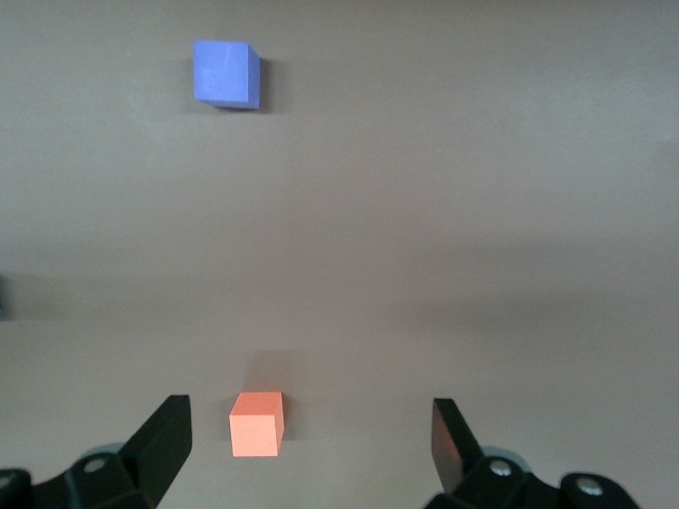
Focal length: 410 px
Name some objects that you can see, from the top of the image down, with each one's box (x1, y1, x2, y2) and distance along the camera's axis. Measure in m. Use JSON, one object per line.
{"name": "blue cube", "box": [193, 40, 260, 109], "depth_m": 0.444}
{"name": "orange cube", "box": [229, 392, 284, 457], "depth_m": 0.544}

